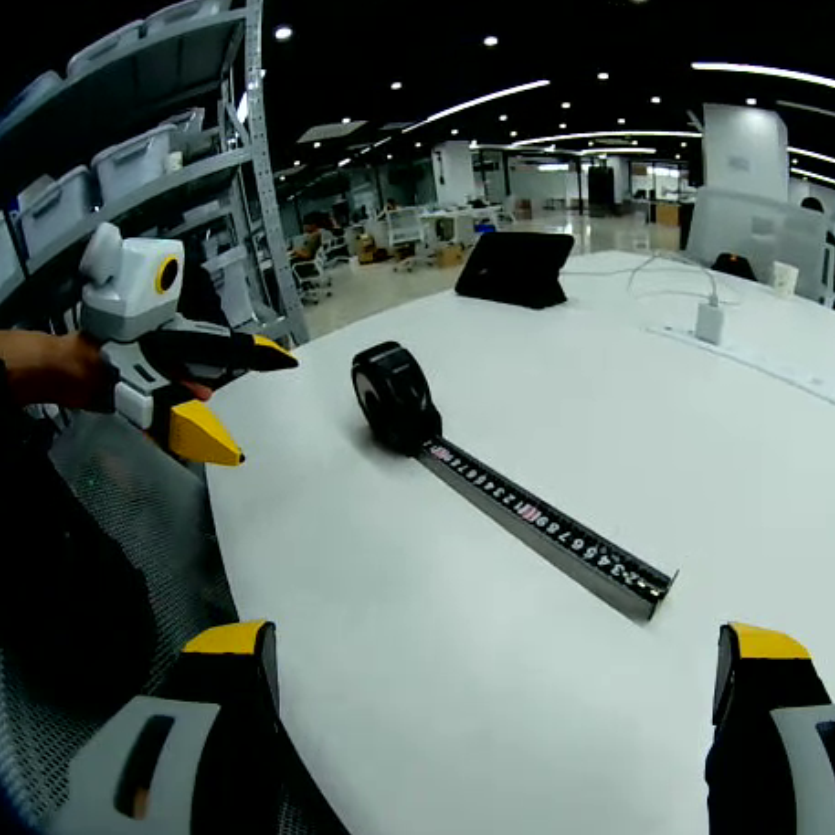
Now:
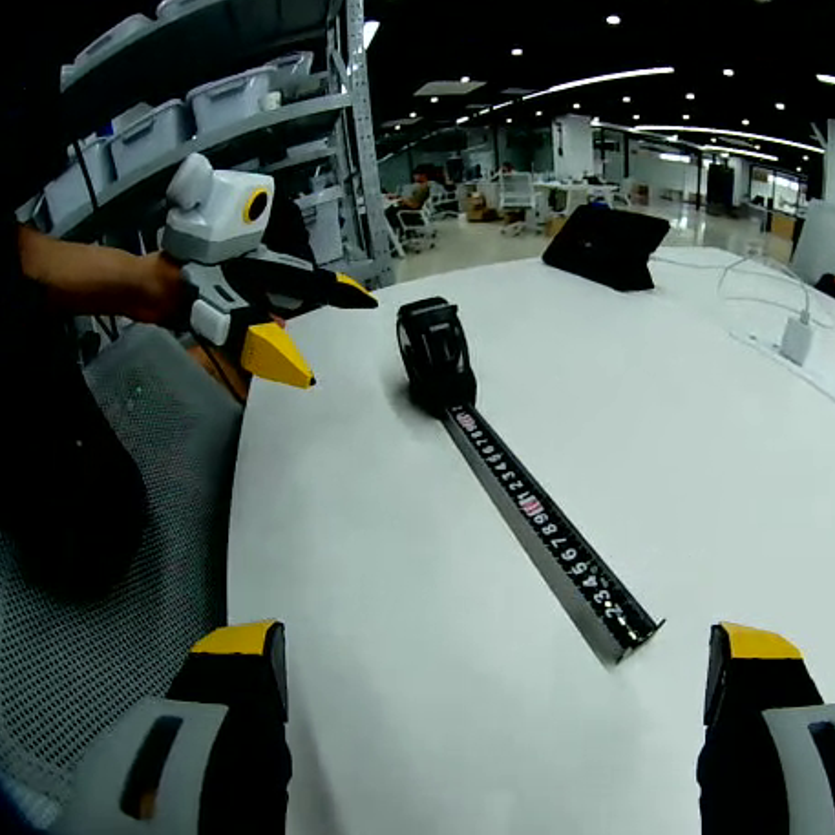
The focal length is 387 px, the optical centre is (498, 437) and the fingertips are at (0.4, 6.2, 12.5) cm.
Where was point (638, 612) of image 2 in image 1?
[652, 573]
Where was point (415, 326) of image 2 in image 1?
[376, 371]
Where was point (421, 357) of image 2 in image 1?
[388, 400]
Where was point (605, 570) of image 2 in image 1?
[613, 548]
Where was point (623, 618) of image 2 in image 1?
[642, 581]
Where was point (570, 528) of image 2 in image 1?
[571, 522]
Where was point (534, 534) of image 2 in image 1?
[541, 535]
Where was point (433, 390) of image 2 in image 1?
[401, 430]
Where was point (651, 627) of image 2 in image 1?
[667, 581]
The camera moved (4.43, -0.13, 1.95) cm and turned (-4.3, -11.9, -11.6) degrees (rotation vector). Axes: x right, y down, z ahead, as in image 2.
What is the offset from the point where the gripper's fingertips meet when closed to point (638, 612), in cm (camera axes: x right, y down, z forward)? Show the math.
Same point in image 1: (652, 573)
Lens distortion: large, but it mostly cancels out here
Corrected for the turn = (652, 573) rotated by (4.3, 11.9, 11.6) degrees = (717, 592)
Disparity in x = 717 - 638 = 79 px
Pixels from centre = 717 - 498 = 219 px
Depth = (focal length * move right - pixels from centre * move ahead) / disparity = (387 * 4.43 - 219 * 1.95) / 79 = (1714.41 - 427.05) / 79 = 1287.36 / 79 = 16.3 cm
Right of the camera: about 6.7 cm
Down from the camera: about 8.4 cm
From the fingertips = (right, down, depth) - fingertips = (6.7, 8.4, 16.3) - (0.4, 6.2, 12.5) = (6.3, 2.2, 3.8) cm
If I closed now, would that point be between the fingertips? no
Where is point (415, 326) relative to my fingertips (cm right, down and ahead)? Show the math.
Same point in image 1: (376, 371)
Lens distortion: small
Corrected for the turn = (376, 371) rotated by (4.3, 11.9, 11.6) degrees = (476, 329)
Disparity in x = 476 - 415 = 61 px
Pixels from centre = 476 - 498 = -22 px
Depth = (focal length * move right - pixels from centre * move ahead) / disparity = (387 * 4.43 - (-22) * 1.95) / 61 = (1714.41 - (-42.9)) / 61 = 1757.31 / 61 = 28.8 cm
Right of the camera: about -6.4 cm
Down from the camera: about -8.6 cm
From the fingertips = (right, down, depth) - fingertips = (-6.4, -8.6, 28.8) - (0.4, 6.2, 12.5) = (-6.8, -14.8, 16.3) cm
If I closed now, would that point be between the fingertips? no
